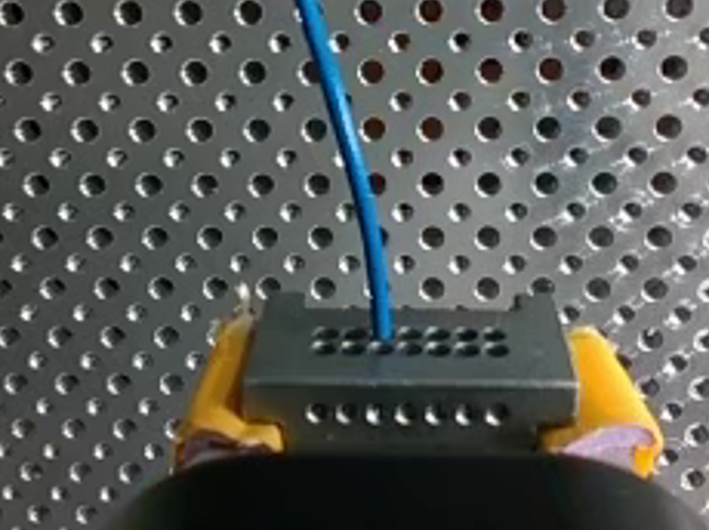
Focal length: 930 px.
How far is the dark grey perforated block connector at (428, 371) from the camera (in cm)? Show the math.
Real size: about 3.9 cm
Edge pixels: (248, 371), (571, 371)
Size in the image = 571 - 248 = 323 px
Distance = focal length * real size / size in the image = 930 * 3.9 / 323 = 11.2 cm
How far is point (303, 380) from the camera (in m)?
0.110
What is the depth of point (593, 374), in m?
0.121
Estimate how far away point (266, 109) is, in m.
0.319
